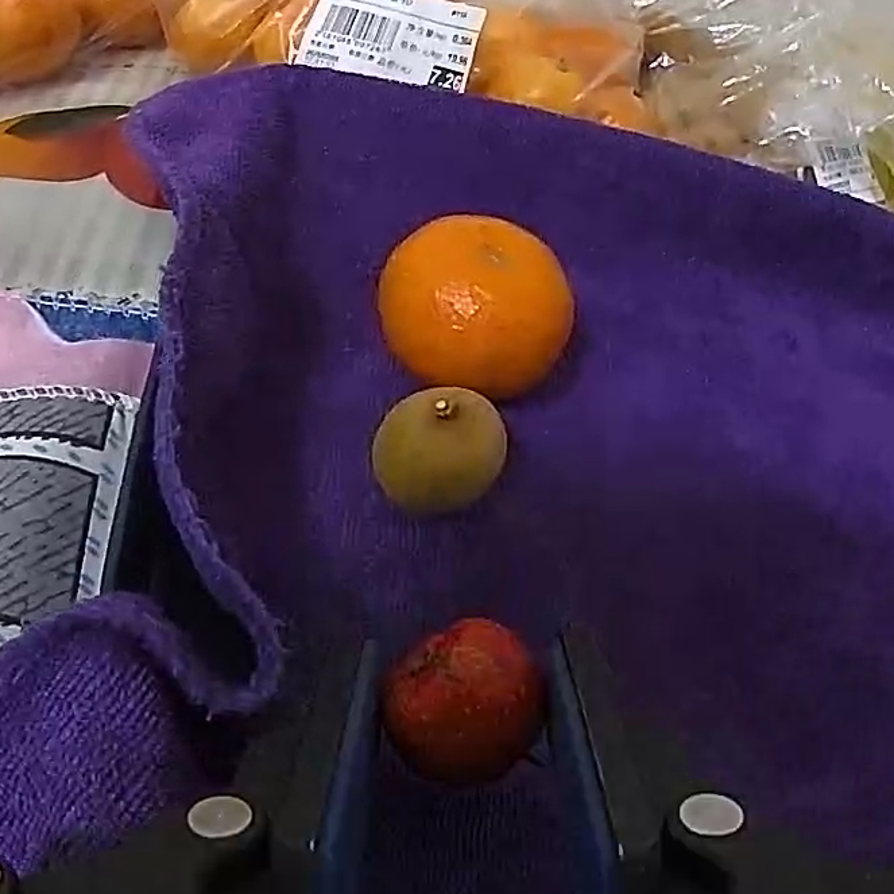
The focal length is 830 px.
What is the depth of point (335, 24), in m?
0.228
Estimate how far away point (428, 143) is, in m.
0.195
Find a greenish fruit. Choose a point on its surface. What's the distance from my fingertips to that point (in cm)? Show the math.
Where the fingertips would meet: at (458, 665), depth ~ 13.1 cm
Greenish fruit: at (438, 451), depth ~ 14.5 cm
Ahead = object depth - fingertip depth = 14.5 - 13.1 = 1.4 cm
Right of the fingertips ~ -0.4 cm
Down from the fingertips ~ -3.4 cm
Distance = sqrt(ahead**2 + right**2 + down**2) = sqrt(1.4**2 + (-0.4)**2 + (-3.4)**2) = 3.7 cm
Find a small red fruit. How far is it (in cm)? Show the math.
Pixel: (463, 700)
Edges: (400, 753), (530, 655)
Size in pixels = sqrt((530 - 400)**2 + (753 - 655)**2) = 163 px
Physical size ~ 2.2 cm
Distance from the camera = focal length * physical size / size in pixels = 830 * 2.2 / 163 = 11.2 cm
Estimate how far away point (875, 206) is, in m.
0.227
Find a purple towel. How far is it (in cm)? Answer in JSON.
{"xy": [813, 457], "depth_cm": 19.7}
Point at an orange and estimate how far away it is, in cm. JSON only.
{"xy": [476, 302], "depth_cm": 16.2}
